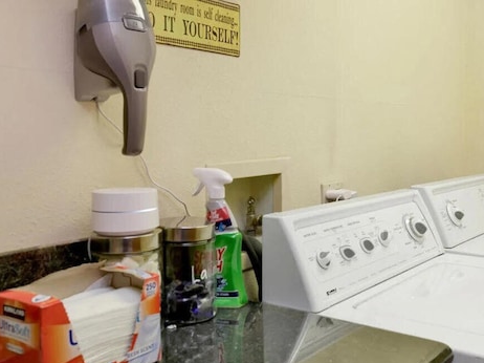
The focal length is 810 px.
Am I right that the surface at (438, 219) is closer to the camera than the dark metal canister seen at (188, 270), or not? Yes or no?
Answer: No.
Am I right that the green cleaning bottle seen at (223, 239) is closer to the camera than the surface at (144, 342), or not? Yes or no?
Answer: No.
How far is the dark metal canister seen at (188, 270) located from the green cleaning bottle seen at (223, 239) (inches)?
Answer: 4.2 inches.
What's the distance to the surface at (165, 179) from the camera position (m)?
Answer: 1.436 meters.
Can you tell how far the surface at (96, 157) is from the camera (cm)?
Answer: 132.2 centimeters.
